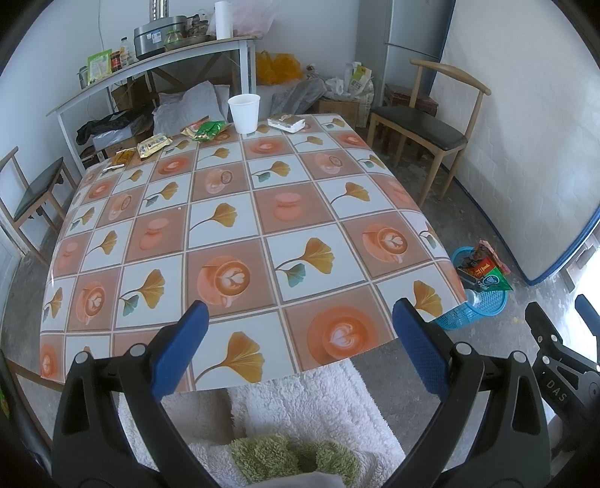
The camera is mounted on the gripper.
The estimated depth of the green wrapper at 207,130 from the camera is 443 millimeters.
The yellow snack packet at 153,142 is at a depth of 443 millimeters.
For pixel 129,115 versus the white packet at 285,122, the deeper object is pixel 129,115.
